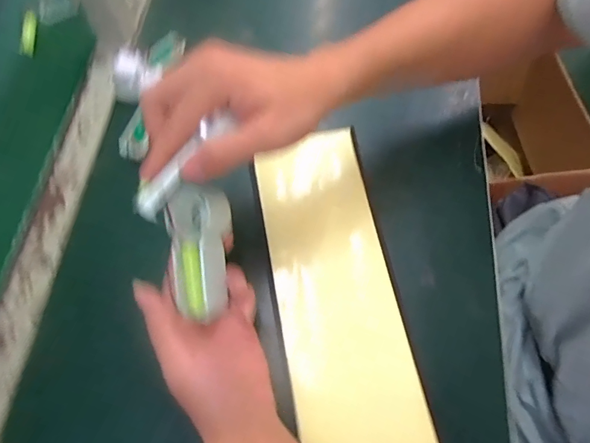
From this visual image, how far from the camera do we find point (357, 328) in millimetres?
379

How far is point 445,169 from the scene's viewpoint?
42.8cm

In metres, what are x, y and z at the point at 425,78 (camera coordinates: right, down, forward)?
(0.106, -0.117, 0.344)

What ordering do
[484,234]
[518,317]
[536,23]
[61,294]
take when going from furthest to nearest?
1. [61,294]
2. [518,317]
3. [484,234]
4. [536,23]

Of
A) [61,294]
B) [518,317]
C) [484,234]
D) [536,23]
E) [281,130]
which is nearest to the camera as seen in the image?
[281,130]

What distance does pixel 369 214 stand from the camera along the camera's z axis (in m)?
0.403

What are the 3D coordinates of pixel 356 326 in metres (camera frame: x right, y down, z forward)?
(0.055, 0.094, 0.379)

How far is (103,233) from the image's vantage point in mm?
584

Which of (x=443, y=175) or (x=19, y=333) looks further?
(x=443, y=175)

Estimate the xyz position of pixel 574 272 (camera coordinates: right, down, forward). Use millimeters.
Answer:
(227, 41, 347)

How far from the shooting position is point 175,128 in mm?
285

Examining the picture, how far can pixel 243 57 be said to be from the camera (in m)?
0.280

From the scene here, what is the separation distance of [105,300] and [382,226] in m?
0.375

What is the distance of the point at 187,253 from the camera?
0.318 m

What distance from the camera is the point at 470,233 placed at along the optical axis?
1.291ft

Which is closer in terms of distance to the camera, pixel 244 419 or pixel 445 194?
pixel 244 419

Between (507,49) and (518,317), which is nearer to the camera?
(507,49)

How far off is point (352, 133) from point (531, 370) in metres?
0.290

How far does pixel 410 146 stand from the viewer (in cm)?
44.1

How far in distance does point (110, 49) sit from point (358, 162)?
0.324 meters

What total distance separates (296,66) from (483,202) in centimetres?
23.5

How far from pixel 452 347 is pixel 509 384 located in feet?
0.412

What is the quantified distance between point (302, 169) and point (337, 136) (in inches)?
2.09
